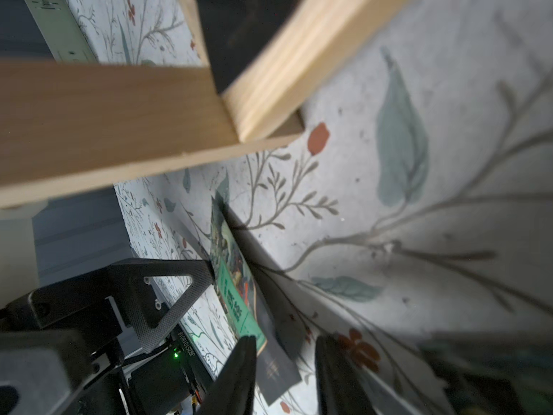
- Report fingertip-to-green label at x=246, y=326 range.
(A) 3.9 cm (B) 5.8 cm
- (A)
